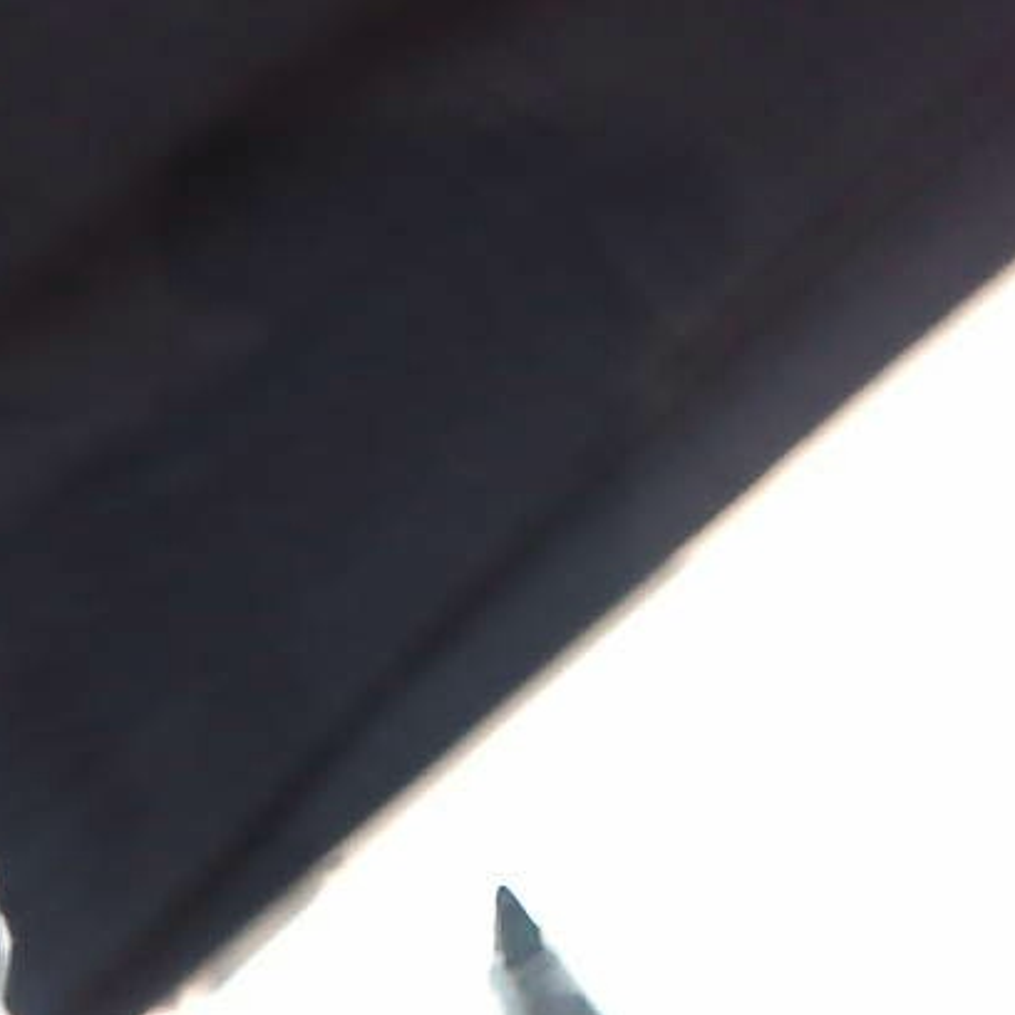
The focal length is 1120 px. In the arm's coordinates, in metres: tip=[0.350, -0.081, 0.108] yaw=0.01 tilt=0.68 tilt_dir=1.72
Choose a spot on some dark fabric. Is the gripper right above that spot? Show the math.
Dark fabric: at (142, 326)
Spot straight below the gripper: (340, 814)
Offset right in the image: about -0.033 m
Offset up in the image: about 0.075 m
Image right, in the arm's axes = (cos(yaw), sin(yaw)) = (cos(0.01), sin(0.01)) = (1.000, 0.010)
Image up, in the arm's axes = (-sin(yaw), cos(yaw)) = (-0.010, 1.000)
Move = offset right * image right + offset up * image up = -0.033 * (1.000, 0.010) + 0.075 * (-0.010, 1.000) = (-0.034, 0.075) m
Goal = tip + move = (0.350, -0.081) + (-0.034, 0.075) = (0.316, -0.006) m
Length of the move = sqrt((-0.034)^2 + 0.075^2) = 0.082 m
Lined up (within 0.02 m)? 0.082 >= 0.02, so no
